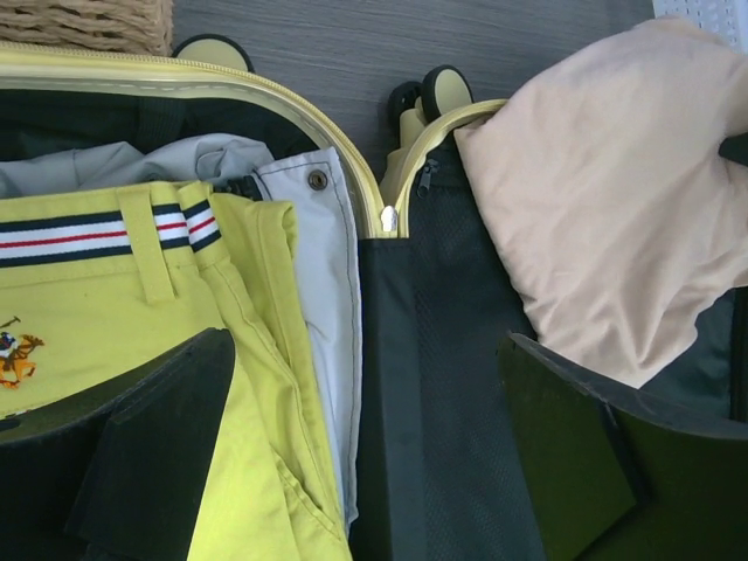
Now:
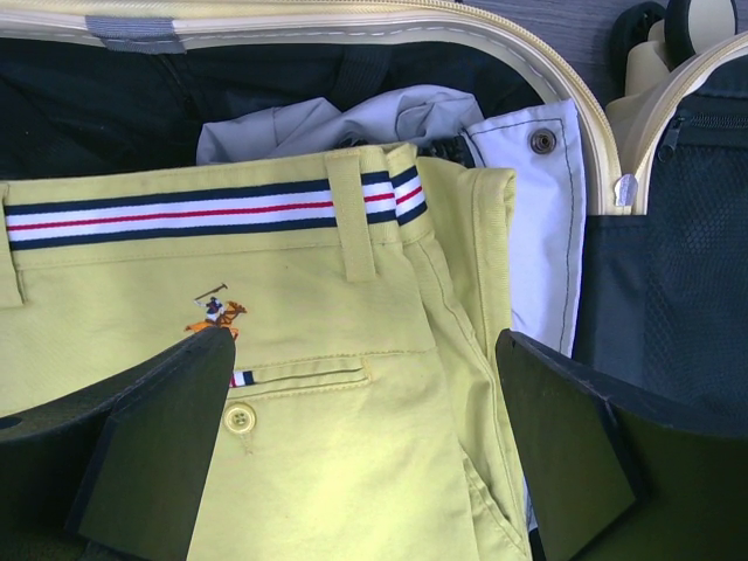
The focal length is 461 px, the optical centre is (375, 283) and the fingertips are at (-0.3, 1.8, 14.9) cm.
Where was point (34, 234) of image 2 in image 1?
out of view
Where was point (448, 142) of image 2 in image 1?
[240, 181]
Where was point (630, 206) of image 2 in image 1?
[395, 231]
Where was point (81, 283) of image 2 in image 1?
out of view
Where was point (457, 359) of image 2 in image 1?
[261, 368]
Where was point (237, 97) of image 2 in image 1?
[33, 139]
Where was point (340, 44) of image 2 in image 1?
[133, 96]
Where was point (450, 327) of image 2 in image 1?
[251, 339]
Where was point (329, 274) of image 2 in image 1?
[129, 298]
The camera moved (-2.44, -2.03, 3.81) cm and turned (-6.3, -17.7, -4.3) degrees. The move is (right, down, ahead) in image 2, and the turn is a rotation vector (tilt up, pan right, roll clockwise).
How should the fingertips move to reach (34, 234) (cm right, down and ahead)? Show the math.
Match in image 1: out of view, so can't triangulate
Estimated depth ≈ 22.0 cm
Right of the camera ≈ -16.5 cm
Down from the camera ≈ -2.4 cm
From the fingertips = (right, down, depth) - fingertips = (-16.5, -2.4, 22.0) - (-0.3, 1.8, 14.9) = (-16.2, -4.2, 7.1) cm
Would the fingertips close on that exact spot? no
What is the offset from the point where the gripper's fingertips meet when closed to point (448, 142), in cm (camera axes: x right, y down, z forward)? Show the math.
Match in image 1: (240, 181)
Lens distortion: small
Without the rotation = (240, 181) rotated by (6.3, 17.7, 4.3) degrees = (394, 126)
Shift in x = 394 - 448 = -54 px
Pixels from centre = 394 - 375 = 19 px
Depth = (focal length · move right - pixels from centre · move ahead) / shift = (461 · (-2.44) - 19 · 3.81) / (-54) = (-1124.84 - 72.39) / (-54) = -1197.23 / (-54) = 22.2 cm
Right of the camera = (x - centre x) · depth / focal length = (448 - 375) · 22.2 / 461 = 3.5 cm
Down from the camera = (y - centre y) · depth / focal length = (142 - 283) · 22.2 / 461 = -6.8 cm
From the fingertips = (right, down, depth) - fingertips = (3.5, -6.8, 22.2) - (-0.3, 1.8, 14.9) = (3.8, -8.6, 7.3) cm
Would the fingertips close on that exact spot? no
